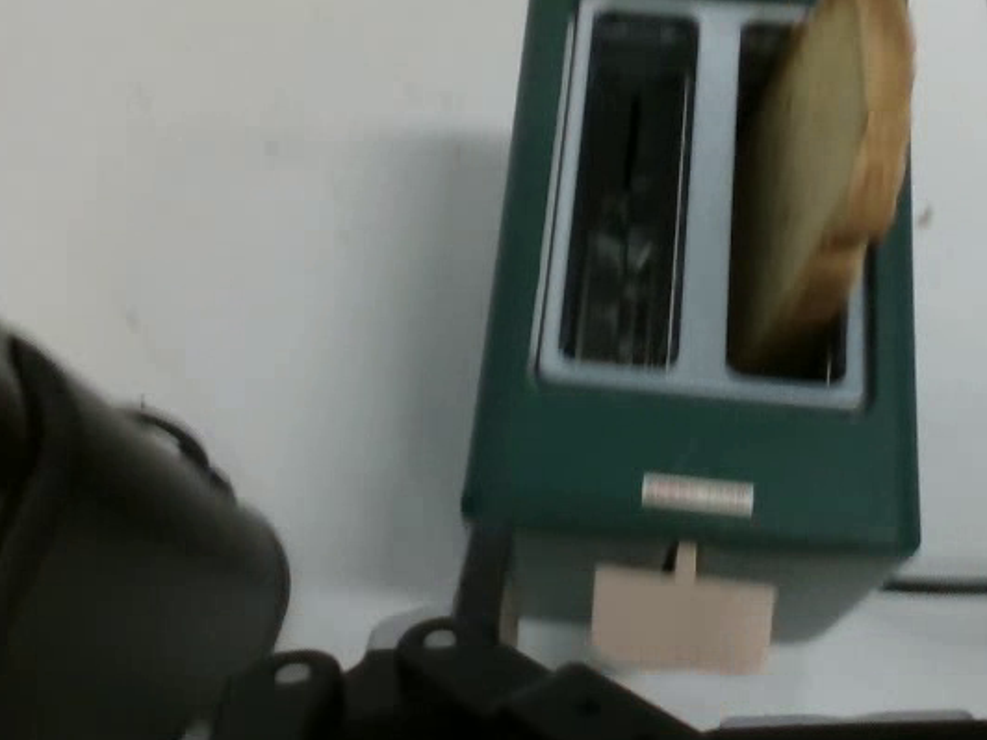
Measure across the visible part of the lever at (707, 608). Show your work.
True span: about 5.2 cm
Edges: (592, 605), (774, 611)
Span in pixels = sqrt((774 - 592)^2 + (611 - 605)^2) = 182 px
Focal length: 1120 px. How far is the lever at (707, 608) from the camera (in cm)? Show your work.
Distance = focal length * true span / span in pixels = 1120 * 5.2 / 182 = 32.0 cm
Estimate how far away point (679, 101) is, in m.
0.410
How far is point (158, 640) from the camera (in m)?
0.350
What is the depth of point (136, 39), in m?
0.579
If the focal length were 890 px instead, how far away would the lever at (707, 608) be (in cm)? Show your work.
Distance = focal length * true span / span in pixels = 890 * 5.2 / 182 = 25.4 cm
